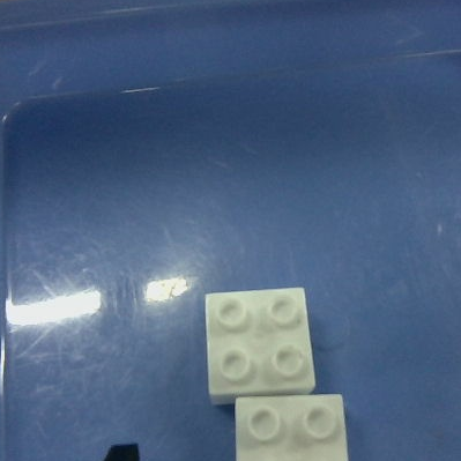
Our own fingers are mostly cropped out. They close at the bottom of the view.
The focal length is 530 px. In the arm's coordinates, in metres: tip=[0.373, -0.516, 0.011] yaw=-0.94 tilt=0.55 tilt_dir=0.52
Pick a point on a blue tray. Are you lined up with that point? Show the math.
Blue tray: pixel (406, 151)
Going straight down, the gripper lands at: (302, 458)
Offset right in the picture ≈ 0.048 m
Offset up in the picture ≈ 0.117 m
Picture right, in the arm's axes = (cos(yaw), sin(yaw)) = (cos(-0.94), sin(-0.94)) = (0.590, -0.808)
Picture up, in the arm's axes = (-sin(yaw), cos(yaw)) = (0.808, 0.590)
Move = offset right × picture right + offset up × picture up = 0.048 × (0.590, -0.808) + 0.117 × (0.808, 0.590) = (0.123, 0.030) m
Goal = tip + move = (0.373, -0.516) + (0.123, 0.030) = (0.496, -0.486) m
Length of the move = √(0.123² + 0.030²) = 0.127 m
Lined up (within 0.02 m)? 0.127 ≥ 0.02, so no
